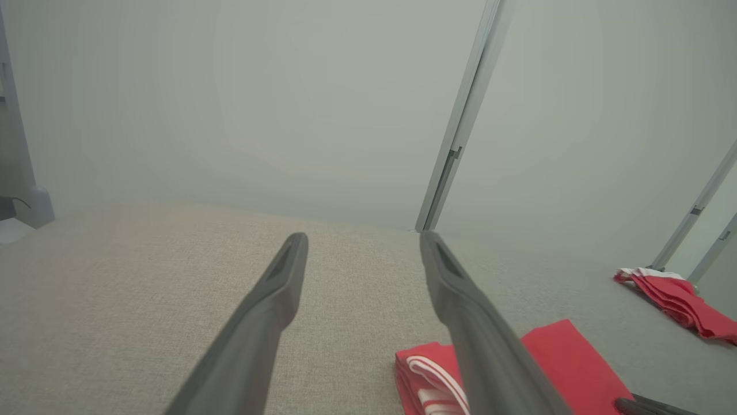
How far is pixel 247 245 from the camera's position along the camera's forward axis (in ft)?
1.19

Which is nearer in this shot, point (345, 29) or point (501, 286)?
point (501, 286)

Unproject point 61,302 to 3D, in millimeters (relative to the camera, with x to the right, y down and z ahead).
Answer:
(-265, 71, 228)

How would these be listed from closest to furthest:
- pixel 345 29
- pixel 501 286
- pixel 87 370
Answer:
pixel 87 370, pixel 501 286, pixel 345 29

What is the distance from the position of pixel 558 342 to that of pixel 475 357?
272mm

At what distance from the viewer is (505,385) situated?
5.4cm

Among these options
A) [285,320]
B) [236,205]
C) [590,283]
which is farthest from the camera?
[236,205]

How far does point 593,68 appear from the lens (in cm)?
71.3

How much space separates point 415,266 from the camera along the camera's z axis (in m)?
0.39

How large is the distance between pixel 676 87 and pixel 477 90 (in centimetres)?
62.5

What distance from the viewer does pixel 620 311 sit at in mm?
411

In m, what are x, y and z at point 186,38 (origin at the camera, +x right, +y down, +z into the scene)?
(-0.360, -0.358, 0.534)

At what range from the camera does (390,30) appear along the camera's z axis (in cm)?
60.3

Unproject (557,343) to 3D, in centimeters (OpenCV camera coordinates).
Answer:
(18.0, 11.8, 26.3)

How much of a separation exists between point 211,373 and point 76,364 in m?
0.23

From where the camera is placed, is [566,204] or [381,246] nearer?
[381,246]

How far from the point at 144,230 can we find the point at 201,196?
0.35 m

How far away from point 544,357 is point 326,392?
19.6 centimetres

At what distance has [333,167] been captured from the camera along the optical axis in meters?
0.70

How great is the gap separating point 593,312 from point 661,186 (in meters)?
0.88

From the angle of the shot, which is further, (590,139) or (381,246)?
(590,139)

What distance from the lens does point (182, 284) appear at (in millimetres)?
276

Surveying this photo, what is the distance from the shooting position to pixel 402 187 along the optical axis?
2.510 feet
